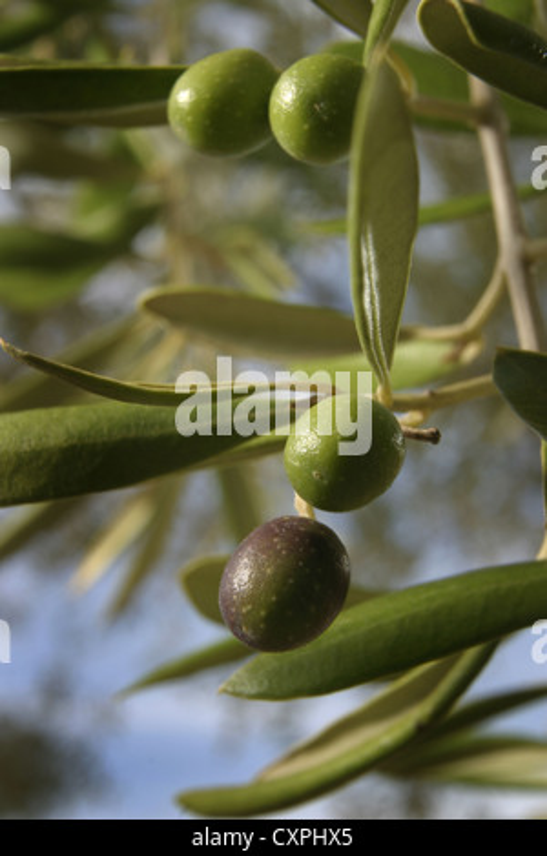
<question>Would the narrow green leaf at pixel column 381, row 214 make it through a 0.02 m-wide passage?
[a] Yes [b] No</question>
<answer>a</answer>
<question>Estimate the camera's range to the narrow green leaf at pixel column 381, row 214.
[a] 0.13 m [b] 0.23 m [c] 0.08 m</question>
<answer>b</answer>
